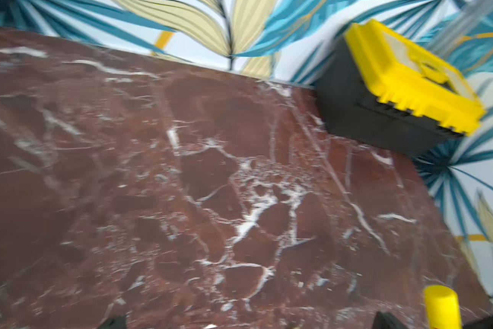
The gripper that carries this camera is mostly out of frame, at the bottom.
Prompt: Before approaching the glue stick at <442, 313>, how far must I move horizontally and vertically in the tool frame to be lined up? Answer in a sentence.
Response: The in-plane displacement from the gripper axis to the glue stick at <442, 313> amounts to 178 millimeters to the right and 121 millimeters down.

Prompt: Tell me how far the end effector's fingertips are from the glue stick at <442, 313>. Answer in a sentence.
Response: From the fingertips, the distance to the glue stick at <442, 313> comes to 236 millimeters.

